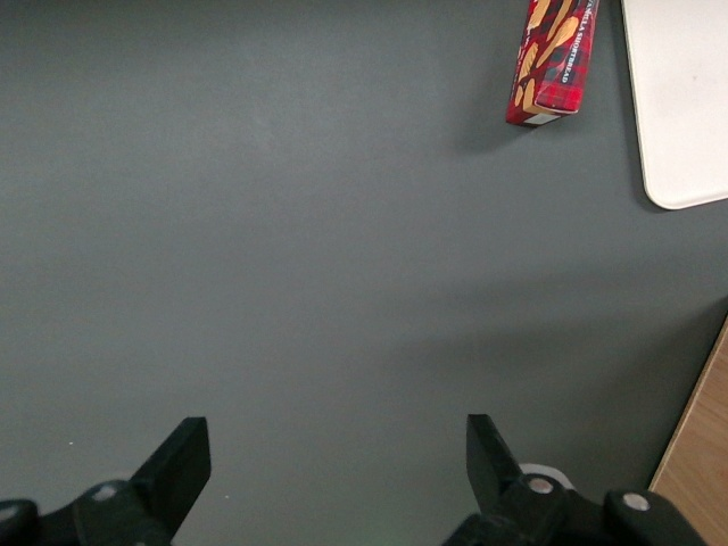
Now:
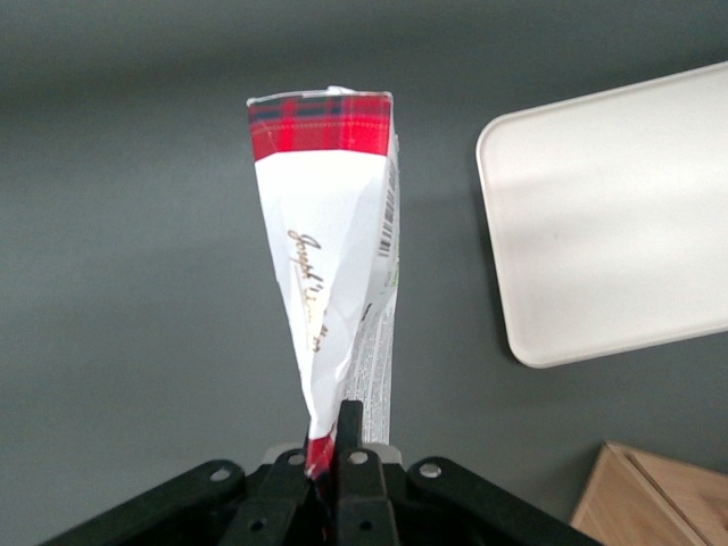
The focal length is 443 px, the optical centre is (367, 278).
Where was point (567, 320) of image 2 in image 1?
[705, 163]
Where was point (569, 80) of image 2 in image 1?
out of view
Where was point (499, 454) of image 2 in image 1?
[634, 306]
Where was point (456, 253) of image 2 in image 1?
[596, 100]
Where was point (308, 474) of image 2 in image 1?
on the gripper
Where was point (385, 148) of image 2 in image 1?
moved
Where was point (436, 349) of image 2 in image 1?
[574, 198]
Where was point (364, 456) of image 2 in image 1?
on the gripper
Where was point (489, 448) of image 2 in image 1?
[623, 300]
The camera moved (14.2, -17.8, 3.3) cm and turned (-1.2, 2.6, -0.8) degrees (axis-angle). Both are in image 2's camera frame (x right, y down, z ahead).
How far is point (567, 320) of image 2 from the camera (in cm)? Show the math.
Match in image 1: (705, 163)
Lens distortion: small
Corrected for the turn = (705, 163) rotated by (1.2, -2.6, 0.8) degrees = (678, 161)
Disparity in y = 161 - 320 = -159 px
Pixels from centre = 161 - 278 = -117 px
Depth = (focal length × move down - pixels from centre × move ahead) / disparity = (443 × (-17.8) - (-117) × 3.3) / (-159) = (-7885.4 - (-386.1)) / (-159) = -7499.3 / (-159) = 47.2 cm
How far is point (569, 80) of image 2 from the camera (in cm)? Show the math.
Match in image 1: out of view, so can't triangulate
Depth ≈ 42.3 cm
